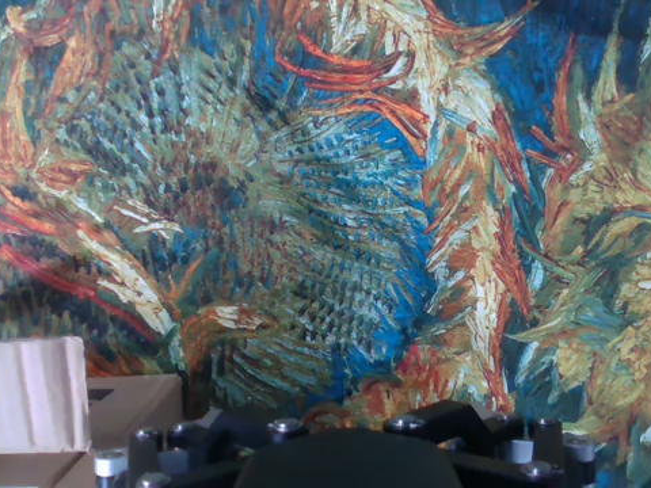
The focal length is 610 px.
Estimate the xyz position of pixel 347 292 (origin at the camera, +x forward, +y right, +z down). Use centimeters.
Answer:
(42.0, 1.5, 3.3)

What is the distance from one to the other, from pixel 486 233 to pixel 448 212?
30 millimetres

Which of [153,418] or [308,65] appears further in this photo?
[308,65]

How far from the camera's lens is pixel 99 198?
1.389 ft

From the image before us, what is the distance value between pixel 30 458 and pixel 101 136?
0.214 meters

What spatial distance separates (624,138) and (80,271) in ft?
1.253

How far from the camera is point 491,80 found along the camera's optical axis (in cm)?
41.4

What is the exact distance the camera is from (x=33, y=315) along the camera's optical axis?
425mm

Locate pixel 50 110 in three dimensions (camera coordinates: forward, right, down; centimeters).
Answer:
(42.4, -18.5, -9.0)

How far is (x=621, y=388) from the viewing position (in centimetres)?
41.3

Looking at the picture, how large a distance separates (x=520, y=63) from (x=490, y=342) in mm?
192

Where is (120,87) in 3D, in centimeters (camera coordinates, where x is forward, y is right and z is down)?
(42.3, -13.8, -10.6)

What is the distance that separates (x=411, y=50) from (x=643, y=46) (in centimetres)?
16.0

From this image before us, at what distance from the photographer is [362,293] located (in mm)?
419

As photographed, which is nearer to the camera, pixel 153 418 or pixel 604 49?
pixel 153 418

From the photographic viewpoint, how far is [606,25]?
0.412 m

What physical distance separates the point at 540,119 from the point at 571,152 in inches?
1.22

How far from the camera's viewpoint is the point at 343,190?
0.416 meters

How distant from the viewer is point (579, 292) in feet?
1.358

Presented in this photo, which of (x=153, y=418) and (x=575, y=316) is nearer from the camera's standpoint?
(x=153, y=418)

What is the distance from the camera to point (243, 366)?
0.422 metres
